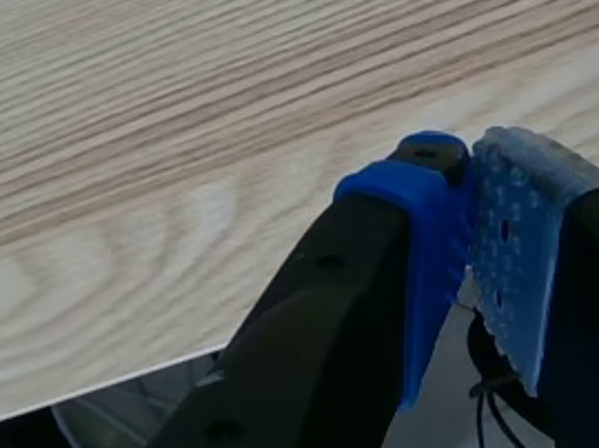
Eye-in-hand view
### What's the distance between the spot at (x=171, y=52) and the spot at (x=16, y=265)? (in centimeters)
About 5.9 cm

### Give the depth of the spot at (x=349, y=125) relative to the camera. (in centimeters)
About 17.9 cm

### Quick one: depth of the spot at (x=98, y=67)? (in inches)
About 7.7 in

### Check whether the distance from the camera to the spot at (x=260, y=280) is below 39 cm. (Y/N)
Y

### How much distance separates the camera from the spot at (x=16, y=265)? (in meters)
About 0.203 m

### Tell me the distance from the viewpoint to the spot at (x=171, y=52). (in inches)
About 7.5 in

